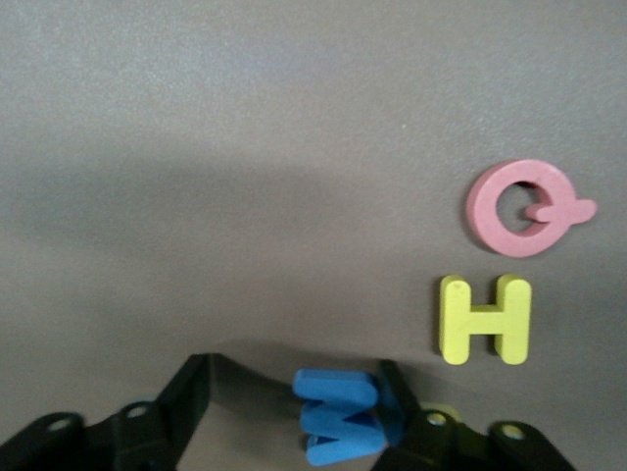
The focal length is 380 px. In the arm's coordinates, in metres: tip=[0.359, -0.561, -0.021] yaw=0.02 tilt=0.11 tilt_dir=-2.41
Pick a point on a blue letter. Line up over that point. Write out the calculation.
Blue letter: pixel (338, 417)
Where the gripper would land: (292, 383)
Offset right in the image ≈ 0.021 m
Offset up in the image ≈ 0.002 m
Image right, in the arm's axes = (cos(yaw), sin(yaw)) = (cos(0.02), sin(0.02)) = (1.000, 0.020)
Image up, in the arm's axes = (-sin(yaw), cos(yaw)) = (-0.020, 1.000)
Move = offset right · image right + offset up · image up = 0.021 · (1.000, 0.020) + 0.002 · (-0.020, 1.000) = (0.021, 0.002) m
Goal = tip + move = (0.359, -0.561) + (0.021, 0.002) = (0.380, -0.559) m
Length of the move = √(0.021² + 0.002²) = 0.021 m
Lined up to begin with (within 0.02 m)? 0.021 ≥ 0.02, so no
